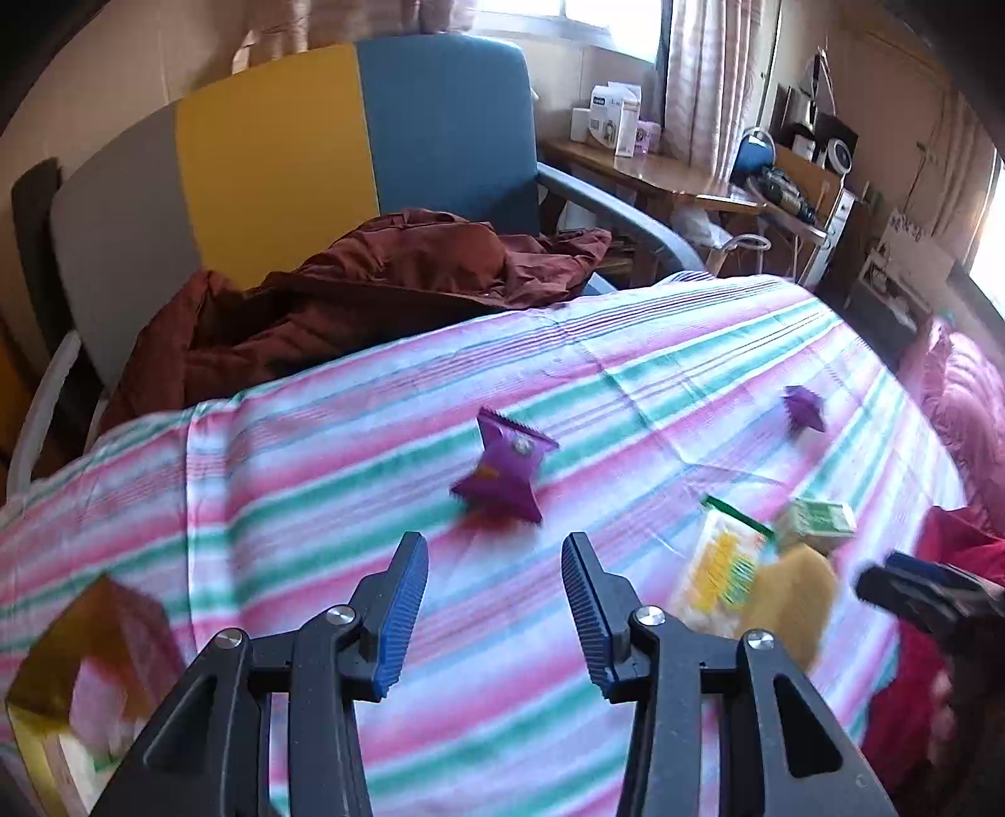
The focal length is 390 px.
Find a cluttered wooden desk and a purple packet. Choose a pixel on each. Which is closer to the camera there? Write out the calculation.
Cluttered wooden desk: pixel (679, 170), depth: about 85.4 cm
Purple packet: pixel (506, 469), depth: about 22.2 cm
Depths: 22.2 < 85.4
Closer to the camera: purple packet
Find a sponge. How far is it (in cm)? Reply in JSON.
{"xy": [792, 597], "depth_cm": 15.0}
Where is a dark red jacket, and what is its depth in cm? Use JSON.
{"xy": [352, 283], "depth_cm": 35.9}
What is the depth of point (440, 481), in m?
0.245
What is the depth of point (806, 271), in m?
1.389
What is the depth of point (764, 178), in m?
1.069
